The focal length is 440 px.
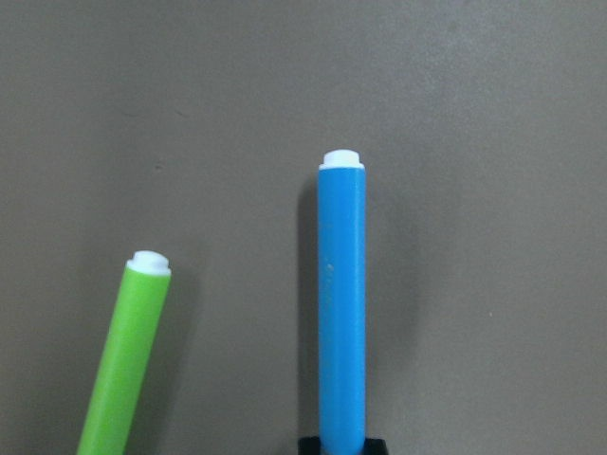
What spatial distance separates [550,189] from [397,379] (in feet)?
0.340

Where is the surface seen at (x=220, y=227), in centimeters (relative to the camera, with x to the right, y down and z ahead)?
(-3.5, 0.0, 18.5)

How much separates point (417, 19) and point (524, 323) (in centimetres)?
13.6

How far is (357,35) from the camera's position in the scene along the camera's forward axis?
185 mm

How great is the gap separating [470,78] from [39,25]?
184mm

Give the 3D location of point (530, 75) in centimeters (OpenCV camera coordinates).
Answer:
(9.6, -6.4, 18.5)

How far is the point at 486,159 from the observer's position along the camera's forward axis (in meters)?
0.185

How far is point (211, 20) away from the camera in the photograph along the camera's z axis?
18.4cm

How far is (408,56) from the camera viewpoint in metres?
0.185

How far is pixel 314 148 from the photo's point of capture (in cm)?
18.6

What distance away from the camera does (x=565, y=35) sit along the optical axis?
7.30 inches

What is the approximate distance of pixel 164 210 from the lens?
0.185 m

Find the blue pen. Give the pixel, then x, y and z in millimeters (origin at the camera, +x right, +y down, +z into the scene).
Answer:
(341, 303), at (14, 29, 160)

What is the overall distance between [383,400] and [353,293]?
5.8 cm

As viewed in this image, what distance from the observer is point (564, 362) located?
184mm
